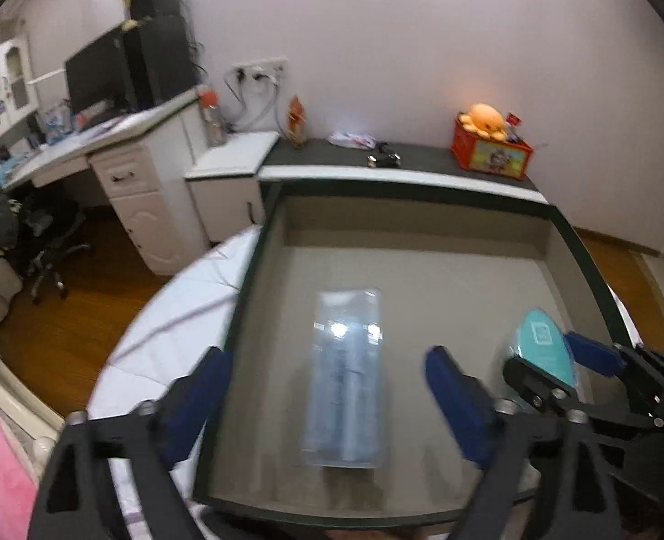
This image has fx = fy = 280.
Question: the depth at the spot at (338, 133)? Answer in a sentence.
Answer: Along the camera's viewing axis, the spot at (338, 133) is 114.9 cm out.

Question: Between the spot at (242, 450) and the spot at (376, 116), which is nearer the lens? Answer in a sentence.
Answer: In the comparison between the spot at (376, 116) and the spot at (242, 450), the closer to the camera is the spot at (242, 450).

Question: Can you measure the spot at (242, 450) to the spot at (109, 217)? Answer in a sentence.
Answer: Going straight from the spot at (242, 450) to the spot at (109, 217) covers 213.5 cm.

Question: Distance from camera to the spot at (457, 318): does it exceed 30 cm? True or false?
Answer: false

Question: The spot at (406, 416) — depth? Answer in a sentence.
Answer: Along the camera's viewing axis, the spot at (406, 416) is 15.0 cm out.

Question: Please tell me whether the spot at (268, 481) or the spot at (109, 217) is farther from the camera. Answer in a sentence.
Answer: Checking the spot at (268, 481) against the spot at (109, 217), the farther from the camera turns out to be the spot at (109, 217).

